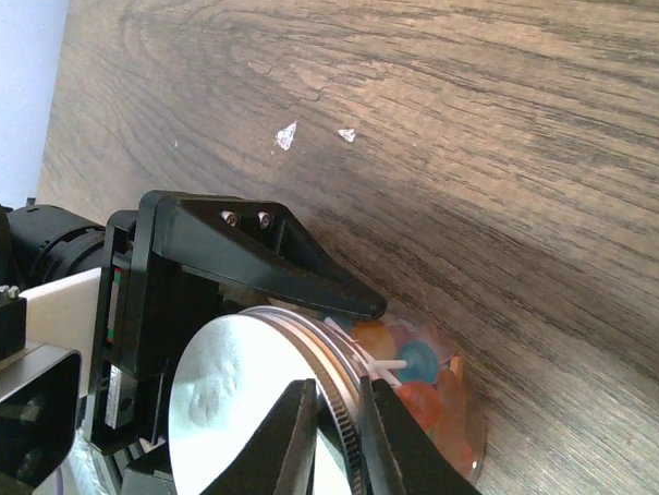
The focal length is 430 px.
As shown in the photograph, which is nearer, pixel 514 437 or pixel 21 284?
pixel 514 437

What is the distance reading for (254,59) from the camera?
0.783ft

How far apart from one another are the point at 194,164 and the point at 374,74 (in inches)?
5.93

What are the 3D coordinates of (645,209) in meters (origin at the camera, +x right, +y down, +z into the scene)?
(0.083, -0.010, 0.110)

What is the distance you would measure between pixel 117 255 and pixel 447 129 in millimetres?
129

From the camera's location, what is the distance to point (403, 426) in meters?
0.069

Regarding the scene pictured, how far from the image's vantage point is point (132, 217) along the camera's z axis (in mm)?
156

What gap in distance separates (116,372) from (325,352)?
0.108 m

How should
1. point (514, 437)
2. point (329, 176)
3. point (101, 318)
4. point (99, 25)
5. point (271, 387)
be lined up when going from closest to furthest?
point (271, 387), point (514, 437), point (101, 318), point (329, 176), point (99, 25)

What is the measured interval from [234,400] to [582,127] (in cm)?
12.6

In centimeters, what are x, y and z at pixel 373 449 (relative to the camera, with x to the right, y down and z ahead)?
(0.7, 3.4, 7.1)

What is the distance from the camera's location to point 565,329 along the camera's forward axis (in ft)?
0.400

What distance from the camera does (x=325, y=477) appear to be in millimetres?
94

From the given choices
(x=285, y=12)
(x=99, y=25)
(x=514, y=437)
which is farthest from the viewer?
(x=99, y=25)

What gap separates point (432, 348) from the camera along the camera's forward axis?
14.0 cm

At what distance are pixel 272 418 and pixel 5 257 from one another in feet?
0.564

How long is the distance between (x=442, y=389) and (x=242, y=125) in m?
0.182

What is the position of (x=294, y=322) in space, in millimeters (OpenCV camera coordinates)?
(-9, 20, 115)

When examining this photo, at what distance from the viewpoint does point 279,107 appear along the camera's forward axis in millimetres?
221

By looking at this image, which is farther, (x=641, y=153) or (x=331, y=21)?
(x=331, y=21)

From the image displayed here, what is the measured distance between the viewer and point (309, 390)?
0.283 feet

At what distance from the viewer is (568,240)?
12.3 cm

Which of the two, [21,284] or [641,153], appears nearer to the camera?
[641,153]
